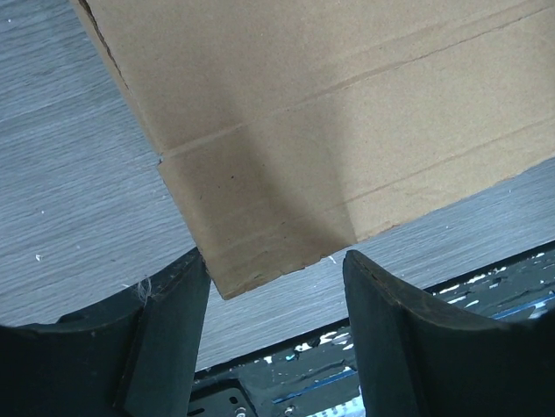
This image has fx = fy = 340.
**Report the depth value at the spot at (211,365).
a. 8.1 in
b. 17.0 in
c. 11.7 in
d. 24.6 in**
c

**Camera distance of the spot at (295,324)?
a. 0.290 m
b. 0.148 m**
a

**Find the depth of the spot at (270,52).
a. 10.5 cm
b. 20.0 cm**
a

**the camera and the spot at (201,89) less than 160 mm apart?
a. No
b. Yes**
b

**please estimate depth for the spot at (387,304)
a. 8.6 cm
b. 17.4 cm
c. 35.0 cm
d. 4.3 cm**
a

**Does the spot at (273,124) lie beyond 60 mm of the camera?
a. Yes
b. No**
a

